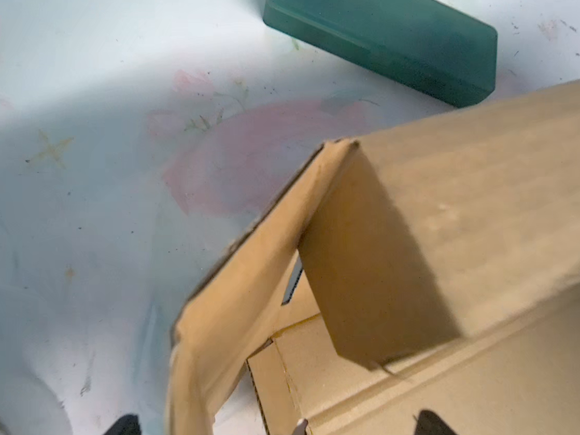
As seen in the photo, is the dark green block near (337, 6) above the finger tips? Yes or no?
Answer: Yes.
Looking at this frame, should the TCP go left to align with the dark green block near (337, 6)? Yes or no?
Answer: no
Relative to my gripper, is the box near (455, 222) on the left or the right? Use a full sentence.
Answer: To grasp the box near (455, 222), the jaws have to slide right.
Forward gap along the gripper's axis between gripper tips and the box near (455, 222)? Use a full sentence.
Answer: Ignoring sideways offset, the box near (455, 222) is ahead of the fingertips along the tool axis by 10 millimetres.
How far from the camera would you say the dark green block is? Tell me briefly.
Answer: The depth of the dark green block is 273 millimetres.
